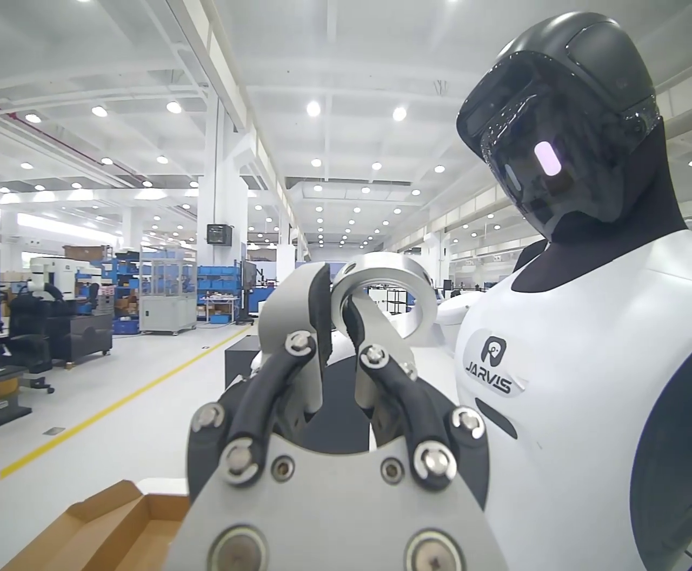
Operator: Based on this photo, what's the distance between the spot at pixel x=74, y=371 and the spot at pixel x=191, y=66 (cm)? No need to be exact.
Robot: 516 cm
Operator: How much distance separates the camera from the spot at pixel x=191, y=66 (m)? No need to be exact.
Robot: 4.20 m
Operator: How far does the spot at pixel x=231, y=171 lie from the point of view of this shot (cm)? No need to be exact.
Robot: 601 cm
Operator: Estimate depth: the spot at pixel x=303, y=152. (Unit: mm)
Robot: 6742 mm
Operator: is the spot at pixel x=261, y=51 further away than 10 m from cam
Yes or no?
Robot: no
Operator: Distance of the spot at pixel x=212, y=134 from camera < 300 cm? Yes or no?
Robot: no
